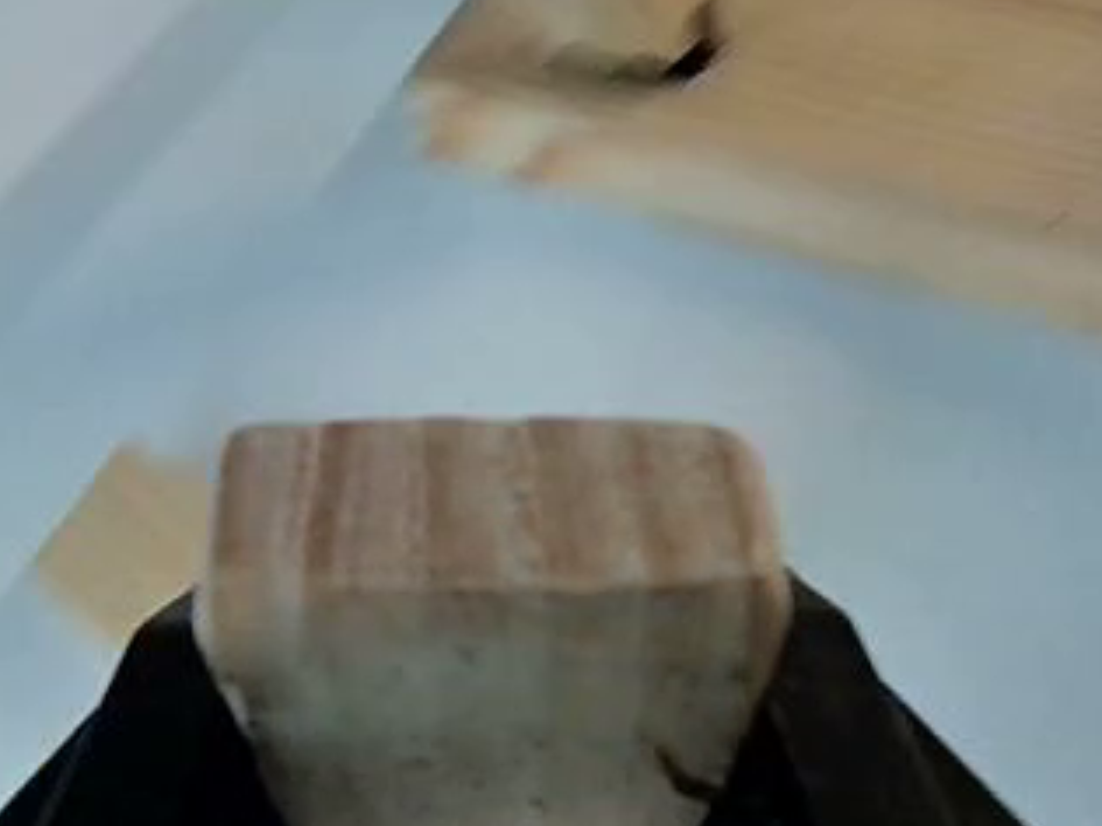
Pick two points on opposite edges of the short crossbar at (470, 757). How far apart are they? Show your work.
Actual size ≈ 3.1 cm
Edges: (258, 754), (734, 762)
Size in the image = √((734 - 258)² + (762 - 754)²) = 476 px
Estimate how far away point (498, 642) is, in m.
0.06
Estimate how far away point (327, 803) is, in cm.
7.3
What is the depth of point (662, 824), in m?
0.07
